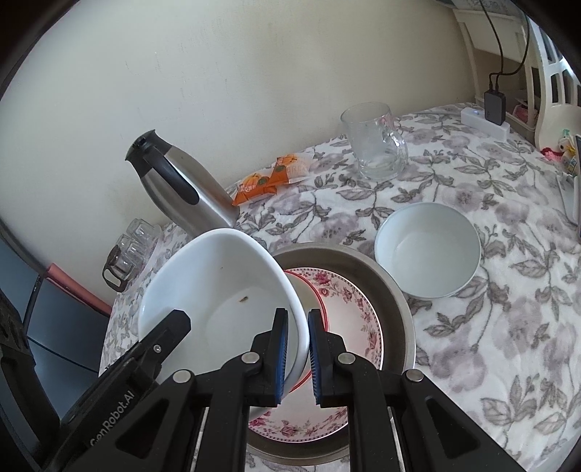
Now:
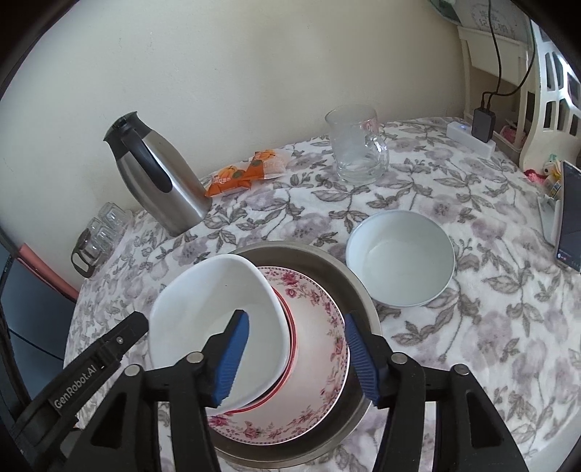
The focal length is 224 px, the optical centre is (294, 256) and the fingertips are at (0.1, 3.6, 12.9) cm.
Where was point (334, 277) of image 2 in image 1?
[365, 274]
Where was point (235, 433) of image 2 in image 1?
[272, 432]
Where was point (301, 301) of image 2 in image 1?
[334, 299]
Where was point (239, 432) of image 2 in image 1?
[276, 431]
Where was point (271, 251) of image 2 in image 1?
[302, 253]
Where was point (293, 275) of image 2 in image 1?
[325, 274]
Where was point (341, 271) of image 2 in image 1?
[372, 267]
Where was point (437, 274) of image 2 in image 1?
[464, 263]
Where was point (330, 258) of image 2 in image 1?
[360, 256]
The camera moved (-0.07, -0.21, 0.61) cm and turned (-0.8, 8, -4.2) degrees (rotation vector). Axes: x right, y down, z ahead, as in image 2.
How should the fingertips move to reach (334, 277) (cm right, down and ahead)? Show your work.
Match in image 1: (365, 274)
Lens distortion: small
Corrected for the turn = (365, 274) rotated by (0.8, -8, 4.2) degrees = (330, 274)
Disparity in x = 330 - 334 = -4 px, too small to triangulate
Estimated depth ≈ 20.8 cm
Right of the camera = (x - centre x) · depth / focal length = (334 - 294) · 20.8 / 224 = 3.7 cm
Down from the camera = (y - centre y) · depth / focal length = (277 - 256) · 20.8 / 224 = 1.9 cm
Offset = (right, down, depth) - fingertips = (3.7, 1.9, 20.8) - (0.1, 3.6, 12.9) = (3.6, -1.7, 7.9) cm
Is that point where the fingertips would close? no
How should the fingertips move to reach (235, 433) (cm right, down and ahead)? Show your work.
Match in image 1: (272, 432)
Lens distortion: too large to triangulate
Estimated depth ≈ 15.0 cm
Right of the camera ≈ -5.3 cm
Down from the camera ≈ 16.0 cm
Offset = (right, down, depth) - fingertips = (-5.3, 16.0, 15.0) - (0.1, 3.6, 12.9) = (-5.4, 12.4, 2.1) cm
Is that point where the fingertips would close? no
